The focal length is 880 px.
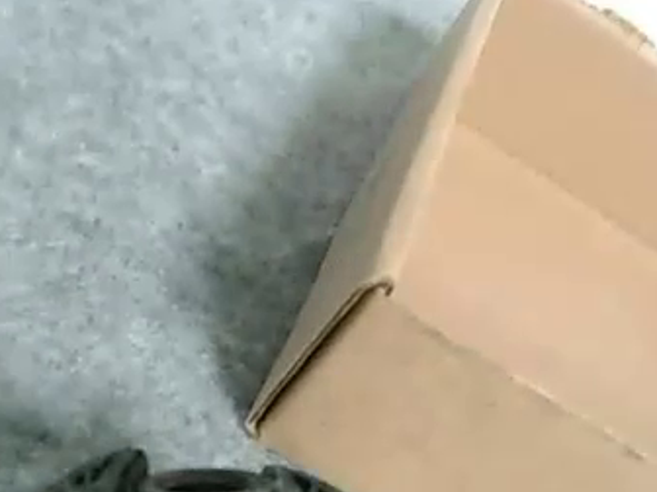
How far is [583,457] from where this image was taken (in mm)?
141

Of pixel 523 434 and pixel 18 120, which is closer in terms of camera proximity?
pixel 523 434

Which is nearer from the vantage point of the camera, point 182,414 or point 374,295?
point 374,295

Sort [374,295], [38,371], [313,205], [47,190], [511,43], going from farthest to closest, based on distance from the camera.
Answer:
[511,43], [313,205], [47,190], [38,371], [374,295]

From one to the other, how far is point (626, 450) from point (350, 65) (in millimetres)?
173

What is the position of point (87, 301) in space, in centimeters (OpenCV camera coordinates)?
(-4.9, 1.1, 17.6)

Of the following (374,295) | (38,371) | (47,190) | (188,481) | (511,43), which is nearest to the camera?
(188,481)

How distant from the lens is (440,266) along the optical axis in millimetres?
234

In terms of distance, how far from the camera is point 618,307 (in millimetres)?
260

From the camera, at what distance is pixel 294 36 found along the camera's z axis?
279mm

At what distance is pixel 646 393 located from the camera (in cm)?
24.0

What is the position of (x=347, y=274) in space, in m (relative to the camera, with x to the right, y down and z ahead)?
(0.003, 0.005, 0.158)

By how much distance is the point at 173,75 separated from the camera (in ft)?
0.781

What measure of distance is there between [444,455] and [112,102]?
0.124 meters

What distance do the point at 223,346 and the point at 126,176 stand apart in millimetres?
49

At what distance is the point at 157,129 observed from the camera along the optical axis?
22.0 centimetres

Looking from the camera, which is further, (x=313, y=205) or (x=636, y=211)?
(x=636, y=211)

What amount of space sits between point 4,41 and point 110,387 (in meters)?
0.100

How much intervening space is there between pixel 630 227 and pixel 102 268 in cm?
17.8

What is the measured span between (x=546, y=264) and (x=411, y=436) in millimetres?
121

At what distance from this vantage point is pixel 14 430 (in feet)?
0.492

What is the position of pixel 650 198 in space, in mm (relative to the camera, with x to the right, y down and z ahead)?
(98, -14, 282)

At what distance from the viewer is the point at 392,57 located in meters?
0.298
